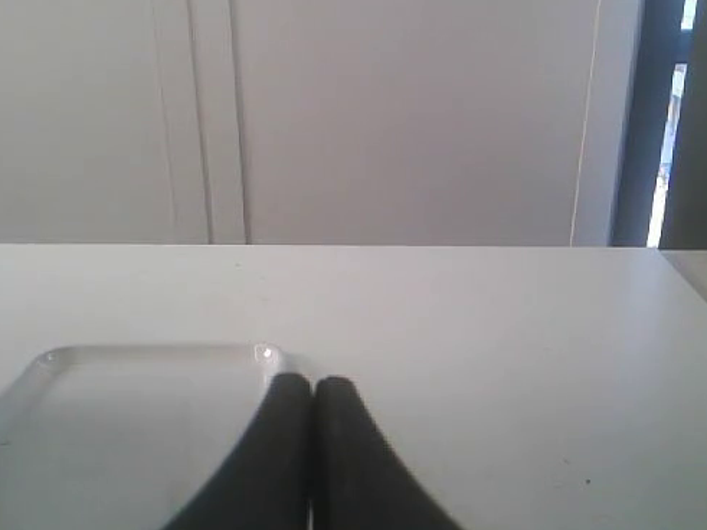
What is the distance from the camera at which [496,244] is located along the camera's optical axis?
94.3 centimetres

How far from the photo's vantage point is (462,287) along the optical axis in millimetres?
648

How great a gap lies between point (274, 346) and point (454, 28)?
47.5cm

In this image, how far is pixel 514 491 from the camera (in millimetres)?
408

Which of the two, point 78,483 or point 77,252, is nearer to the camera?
point 78,483

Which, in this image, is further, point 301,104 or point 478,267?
point 301,104

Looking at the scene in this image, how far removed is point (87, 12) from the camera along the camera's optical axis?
86.8cm

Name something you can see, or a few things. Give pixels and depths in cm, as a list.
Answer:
- tray (98, 460): 44.1 cm

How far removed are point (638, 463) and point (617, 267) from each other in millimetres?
283

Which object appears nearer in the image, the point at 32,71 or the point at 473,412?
the point at 473,412

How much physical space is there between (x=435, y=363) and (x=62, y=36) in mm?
664

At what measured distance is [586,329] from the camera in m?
0.569

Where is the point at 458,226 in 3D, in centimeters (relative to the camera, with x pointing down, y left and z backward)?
(-5.0, -13.7, -93.7)

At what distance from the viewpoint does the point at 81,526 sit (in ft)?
1.277

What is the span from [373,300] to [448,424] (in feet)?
0.611

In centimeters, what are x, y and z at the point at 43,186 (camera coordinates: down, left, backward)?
(-10.9, 43.1, -96.6)

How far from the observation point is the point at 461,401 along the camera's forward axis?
48.7 cm

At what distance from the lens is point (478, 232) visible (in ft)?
3.078
